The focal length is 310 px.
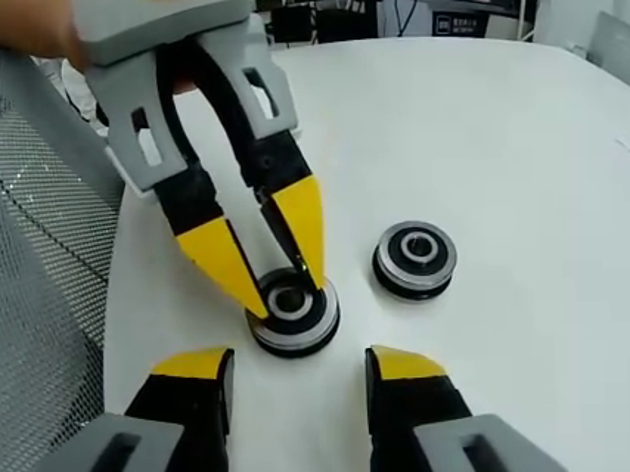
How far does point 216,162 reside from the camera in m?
0.245

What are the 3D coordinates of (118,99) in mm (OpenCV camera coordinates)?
(-79, -54, 99)

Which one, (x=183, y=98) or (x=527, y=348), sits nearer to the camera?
(x=527, y=348)

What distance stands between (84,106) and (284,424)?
0.924m

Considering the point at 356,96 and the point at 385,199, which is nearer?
the point at 385,199

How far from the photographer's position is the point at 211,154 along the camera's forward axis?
255mm

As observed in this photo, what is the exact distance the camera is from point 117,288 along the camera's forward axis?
0.162 m

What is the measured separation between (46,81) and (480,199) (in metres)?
0.366

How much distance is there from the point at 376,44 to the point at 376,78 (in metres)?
0.195

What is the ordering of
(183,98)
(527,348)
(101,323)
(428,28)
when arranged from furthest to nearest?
(428,28) > (183,98) > (101,323) > (527,348)

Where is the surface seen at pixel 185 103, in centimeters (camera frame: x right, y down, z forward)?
(-16.3, -16.5, 34.3)

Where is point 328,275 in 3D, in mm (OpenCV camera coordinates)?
(7, 21, 165)

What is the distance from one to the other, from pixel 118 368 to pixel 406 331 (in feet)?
0.475

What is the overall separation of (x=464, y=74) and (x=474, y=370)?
16.23 inches

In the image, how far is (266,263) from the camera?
0.566ft

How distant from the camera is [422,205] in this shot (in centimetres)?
19.6

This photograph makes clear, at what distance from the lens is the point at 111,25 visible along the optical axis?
2.88 inches

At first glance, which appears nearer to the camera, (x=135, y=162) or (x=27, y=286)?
(x=135, y=162)

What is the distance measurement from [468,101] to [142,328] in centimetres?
37.9

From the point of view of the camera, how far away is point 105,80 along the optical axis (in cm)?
9.5

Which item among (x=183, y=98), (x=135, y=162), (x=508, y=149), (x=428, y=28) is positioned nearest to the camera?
(x=135, y=162)

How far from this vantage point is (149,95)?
0.339ft

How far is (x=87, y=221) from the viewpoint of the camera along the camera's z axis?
0.677 feet
